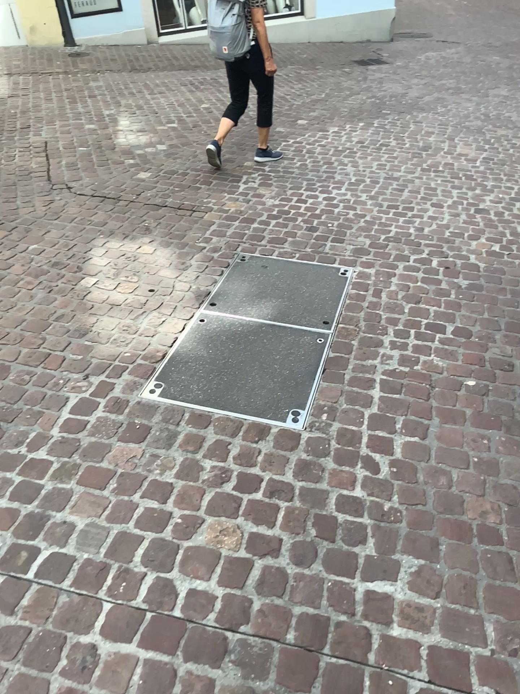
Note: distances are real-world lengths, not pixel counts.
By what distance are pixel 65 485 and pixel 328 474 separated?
0.86 metres

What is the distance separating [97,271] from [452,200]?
94.7 inches

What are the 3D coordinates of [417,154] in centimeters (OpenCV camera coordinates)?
(131, -153, 475)

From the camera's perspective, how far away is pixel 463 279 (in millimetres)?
3004

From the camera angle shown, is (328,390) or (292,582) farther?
(328,390)

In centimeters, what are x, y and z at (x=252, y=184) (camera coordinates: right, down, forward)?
(-5, -112, 416)

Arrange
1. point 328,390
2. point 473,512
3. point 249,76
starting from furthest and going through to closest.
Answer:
point 249,76
point 328,390
point 473,512

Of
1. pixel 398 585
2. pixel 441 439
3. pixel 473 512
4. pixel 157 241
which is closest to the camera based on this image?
pixel 398 585

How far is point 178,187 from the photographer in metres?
4.10

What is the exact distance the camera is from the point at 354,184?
4172 mm

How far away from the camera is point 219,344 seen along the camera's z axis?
253 cm

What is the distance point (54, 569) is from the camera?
161 centimetres

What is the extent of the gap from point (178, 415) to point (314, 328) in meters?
0.81

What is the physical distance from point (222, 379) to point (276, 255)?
1156 mm

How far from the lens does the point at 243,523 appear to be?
1.74 metres

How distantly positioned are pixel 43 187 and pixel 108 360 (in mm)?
2193

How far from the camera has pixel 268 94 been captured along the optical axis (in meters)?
4.12

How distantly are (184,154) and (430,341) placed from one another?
299cm

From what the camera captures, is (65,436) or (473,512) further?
(65,436)

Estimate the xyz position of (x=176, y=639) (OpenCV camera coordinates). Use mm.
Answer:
(-208, 753, 1443)

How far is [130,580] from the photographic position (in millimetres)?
1577

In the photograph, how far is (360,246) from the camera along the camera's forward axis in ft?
10.9

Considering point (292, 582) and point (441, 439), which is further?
point (441, 439)
